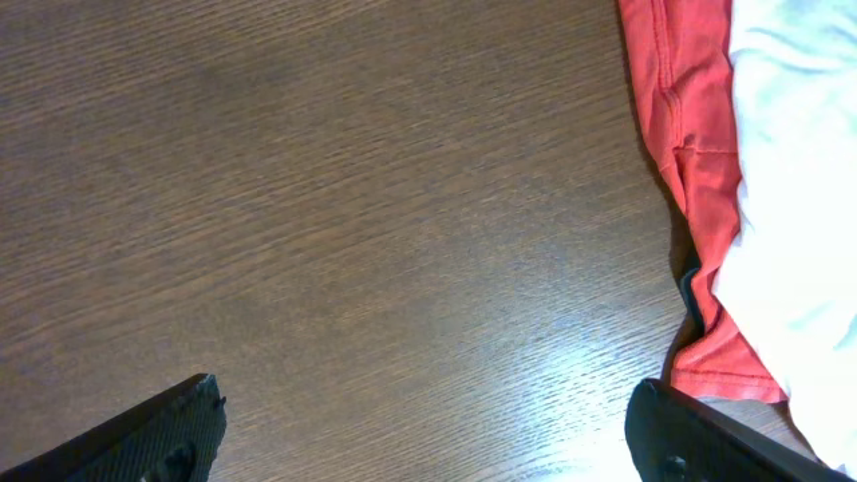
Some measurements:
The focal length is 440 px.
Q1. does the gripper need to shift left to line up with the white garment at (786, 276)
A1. no

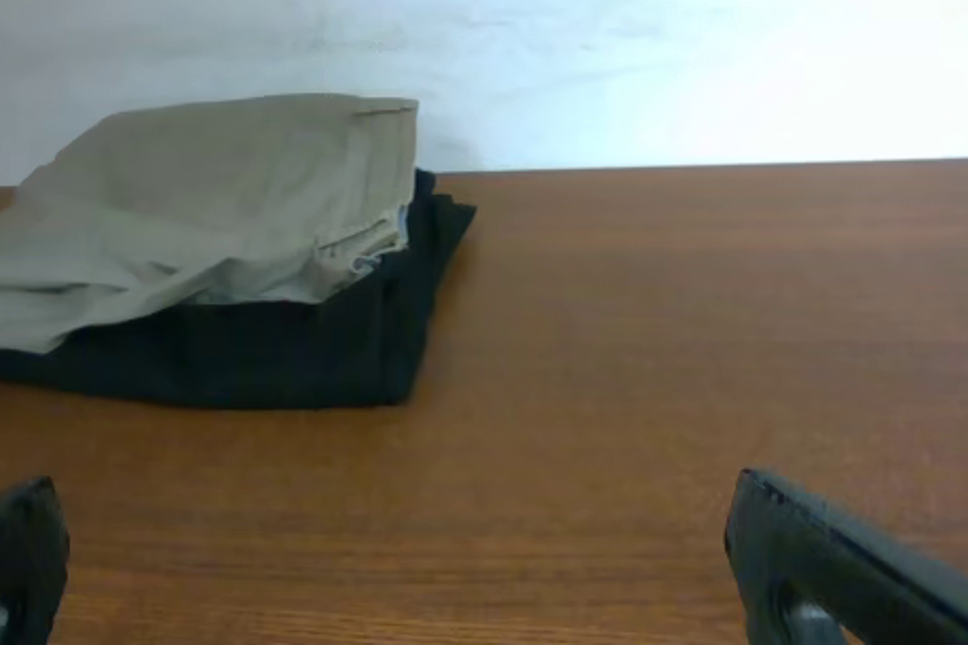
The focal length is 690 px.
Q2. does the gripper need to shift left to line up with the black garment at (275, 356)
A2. yes

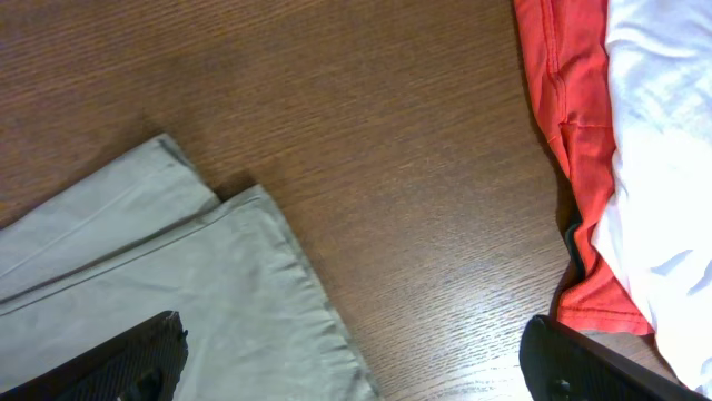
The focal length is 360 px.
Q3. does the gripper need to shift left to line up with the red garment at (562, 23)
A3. no

